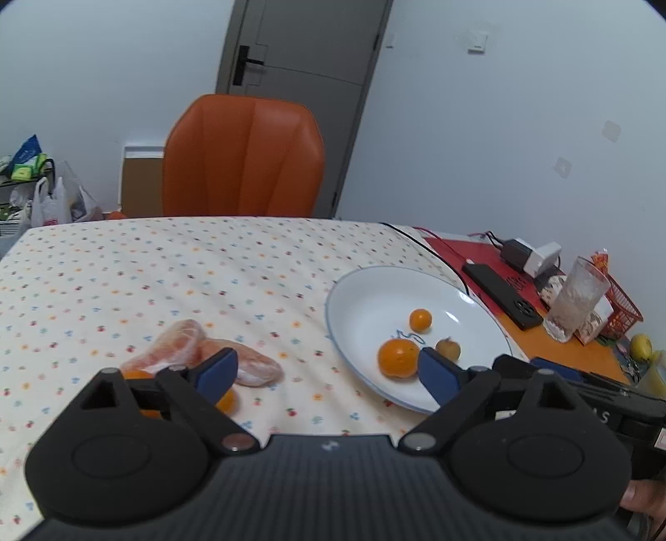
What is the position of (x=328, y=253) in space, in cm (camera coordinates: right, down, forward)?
(-0.1, -3.4, 44.2)

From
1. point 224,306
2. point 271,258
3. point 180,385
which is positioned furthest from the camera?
point 271,258

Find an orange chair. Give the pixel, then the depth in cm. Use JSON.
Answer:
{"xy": [246, 158], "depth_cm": 88.5}

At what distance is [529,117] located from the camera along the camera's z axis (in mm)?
740

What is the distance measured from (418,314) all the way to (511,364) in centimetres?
14.2

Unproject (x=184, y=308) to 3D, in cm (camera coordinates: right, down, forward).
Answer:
(-14.7, 3.2, 29.0)

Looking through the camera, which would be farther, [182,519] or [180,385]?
[180,385]

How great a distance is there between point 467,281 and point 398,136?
1194 millimetres

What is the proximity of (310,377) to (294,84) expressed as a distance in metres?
1.736

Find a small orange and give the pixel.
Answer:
(227, 402)

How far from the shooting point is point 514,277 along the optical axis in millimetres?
546

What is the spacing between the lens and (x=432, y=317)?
13.20 inches

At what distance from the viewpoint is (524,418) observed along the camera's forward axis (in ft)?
0.194

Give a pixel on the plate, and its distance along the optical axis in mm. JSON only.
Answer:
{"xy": [366, 300], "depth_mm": 343}

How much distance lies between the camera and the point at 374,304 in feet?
1.138

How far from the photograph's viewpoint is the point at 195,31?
1132 millimetres

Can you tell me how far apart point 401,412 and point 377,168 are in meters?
1.568

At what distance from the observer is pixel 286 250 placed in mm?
424

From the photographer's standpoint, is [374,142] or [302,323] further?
[374,142]

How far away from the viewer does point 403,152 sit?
1404 mm
